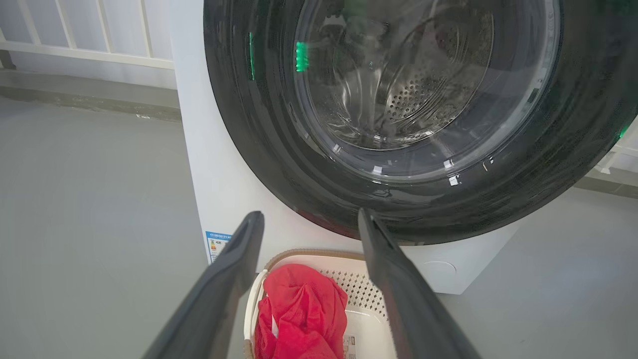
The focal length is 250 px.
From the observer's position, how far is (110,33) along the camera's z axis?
0.94 metres

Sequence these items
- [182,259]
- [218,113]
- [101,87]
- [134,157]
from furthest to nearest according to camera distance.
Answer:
[101,87] > [134,157] > [182,259] > [218,113]

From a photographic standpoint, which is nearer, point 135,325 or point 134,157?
point 135,325

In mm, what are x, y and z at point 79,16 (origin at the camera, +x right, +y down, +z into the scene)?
(-917, -616, 907)

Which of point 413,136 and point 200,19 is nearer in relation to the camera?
point 200,19

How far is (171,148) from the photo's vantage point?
87.1cm

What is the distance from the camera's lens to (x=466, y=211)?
0.35 m

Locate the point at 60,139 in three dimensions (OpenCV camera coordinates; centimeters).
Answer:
(-88.2, -12.1, 82.0)

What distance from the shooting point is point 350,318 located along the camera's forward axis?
47.8 cm

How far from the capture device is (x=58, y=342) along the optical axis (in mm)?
372

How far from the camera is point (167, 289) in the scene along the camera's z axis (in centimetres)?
47.1

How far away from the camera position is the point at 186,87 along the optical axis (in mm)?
299

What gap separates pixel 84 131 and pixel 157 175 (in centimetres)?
42.1

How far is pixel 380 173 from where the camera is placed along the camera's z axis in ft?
1.20

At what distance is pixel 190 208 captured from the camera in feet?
2.13

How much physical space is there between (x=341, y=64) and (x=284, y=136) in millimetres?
116

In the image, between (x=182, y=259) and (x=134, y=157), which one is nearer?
(x=182, y=259)

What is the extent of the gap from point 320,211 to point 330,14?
0.821ft

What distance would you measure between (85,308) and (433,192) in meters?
0.62

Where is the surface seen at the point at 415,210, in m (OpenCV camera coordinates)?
(0.144, 0.052, 0.359)

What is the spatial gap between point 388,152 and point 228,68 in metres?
0.24

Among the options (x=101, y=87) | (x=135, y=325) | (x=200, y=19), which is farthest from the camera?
(x=101, y=87)

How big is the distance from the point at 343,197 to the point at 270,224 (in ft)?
0.49
